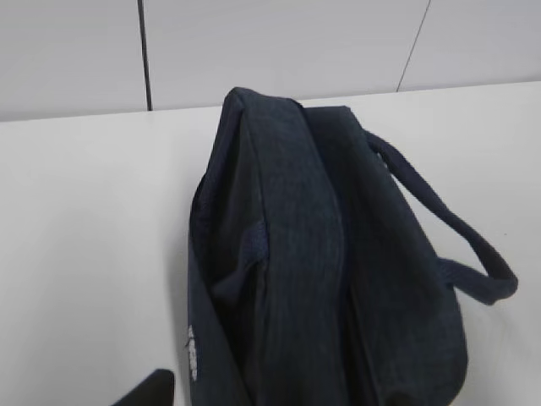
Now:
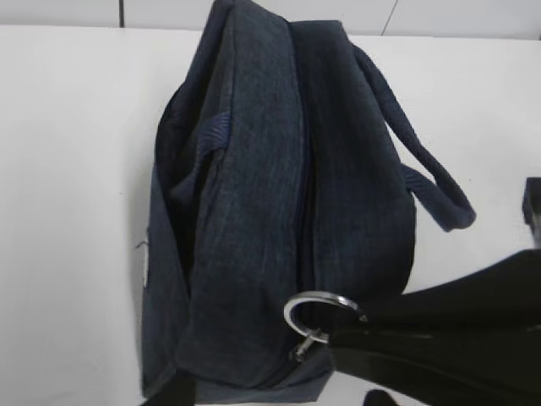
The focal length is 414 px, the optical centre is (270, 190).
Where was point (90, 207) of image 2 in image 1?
[137, 292]
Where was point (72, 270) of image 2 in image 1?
[123, 359]
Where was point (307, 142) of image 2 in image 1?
[340, 234]
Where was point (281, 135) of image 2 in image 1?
[315, 232]
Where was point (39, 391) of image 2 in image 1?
out of view
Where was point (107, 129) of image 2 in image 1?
[150, 211]
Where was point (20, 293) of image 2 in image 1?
[77, 386]
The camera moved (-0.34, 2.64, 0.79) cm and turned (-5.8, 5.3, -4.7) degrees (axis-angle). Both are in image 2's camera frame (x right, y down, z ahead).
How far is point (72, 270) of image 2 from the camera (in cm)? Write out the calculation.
Match in image 1: (123, 359)
Lens distortion: small
Corrected for the turn = (123, 359) rotated by (5.8, -5.3, 4.7) degrees = (72, 303)
Parallax in y = 303 − 270 = 33 px
Pixels from centre = 303 − 190 = 113 px
Depth = (focal length × move down − pixels from centre × move ahead) / parallax = (414 × 2.64 − 113 × 0.79) / 33 = (1092.96 − 89.27) / 33 = 1003.69 / 33 = 30.4 cm
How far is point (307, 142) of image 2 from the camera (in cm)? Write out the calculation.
Match in image 1: (340, 234)
Lens distortion: small
Corrected for the turn = (340, 234) rotated by (5.8, -5.3, 4.7) degrees = (299, 196)
Parallax in y = 196 − 142 = 54 px
Pixels from centre = 196 − 190 = 6 px
Depth = (focal length × move down − pixels from centre × move ahead) / parallax = (414 × 2.64 − 6 × 0.79) / 54 = (1092.96 − 4.74) / 54 = 1088.22 / 54 = 20.2 cm
